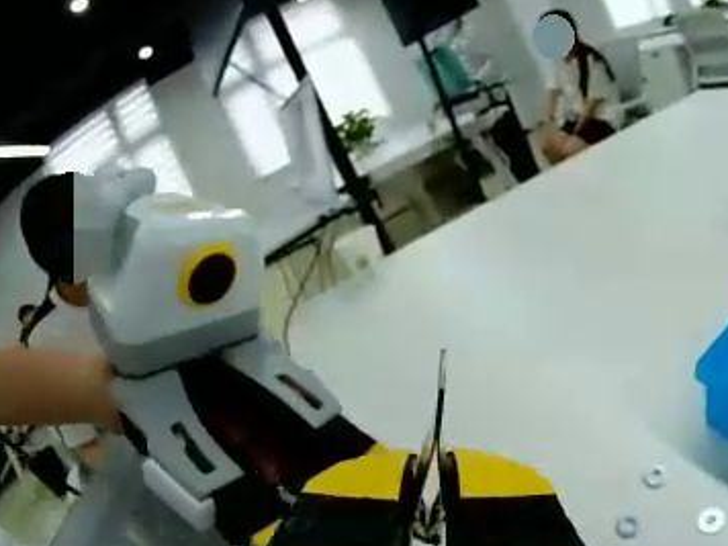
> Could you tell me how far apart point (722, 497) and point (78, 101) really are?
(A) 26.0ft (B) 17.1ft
(B) 17.1ft
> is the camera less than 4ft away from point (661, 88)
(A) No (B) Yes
(A) No
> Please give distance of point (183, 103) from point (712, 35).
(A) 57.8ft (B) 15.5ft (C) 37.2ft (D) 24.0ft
(B) 15.5ft
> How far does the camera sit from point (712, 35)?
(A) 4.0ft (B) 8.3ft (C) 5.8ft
(C) 5.8ft
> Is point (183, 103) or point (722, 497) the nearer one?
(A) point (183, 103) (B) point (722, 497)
(B) point (722, 497)
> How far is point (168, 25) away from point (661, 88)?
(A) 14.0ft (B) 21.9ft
(A) 14.0ft
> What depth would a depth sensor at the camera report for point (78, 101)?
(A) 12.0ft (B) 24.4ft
(A) 12.0ft
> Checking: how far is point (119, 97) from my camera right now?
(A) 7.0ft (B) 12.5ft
(B) 12.5ft
